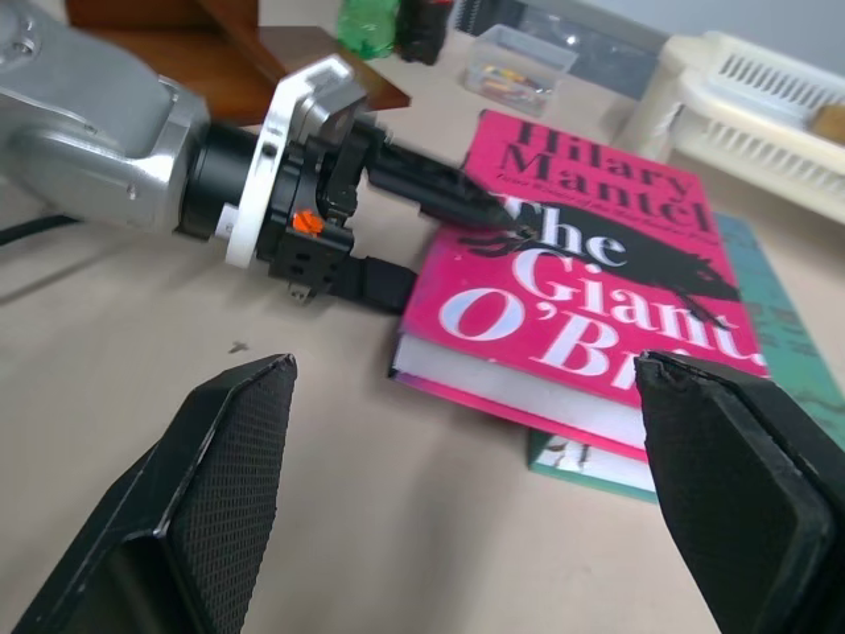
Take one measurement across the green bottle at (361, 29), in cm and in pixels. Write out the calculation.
Physical span: about 5.7 cm
Edges: (338, 29), (394, 29)
Span in pixels = 394 - 338 = 56 px
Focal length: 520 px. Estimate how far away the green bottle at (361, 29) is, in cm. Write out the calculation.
Depth = focal length * physical span / span in pixels = 520 * 5.7 / 56 = 52.9 cm
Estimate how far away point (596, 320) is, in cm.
22.6
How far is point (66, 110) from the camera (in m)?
0.167
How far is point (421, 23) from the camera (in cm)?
52.7
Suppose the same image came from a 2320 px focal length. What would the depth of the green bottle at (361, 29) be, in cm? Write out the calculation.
Depth = focal length * physical span / span in pixels = 2320 * 5.7 / 56 = 236.1 cm
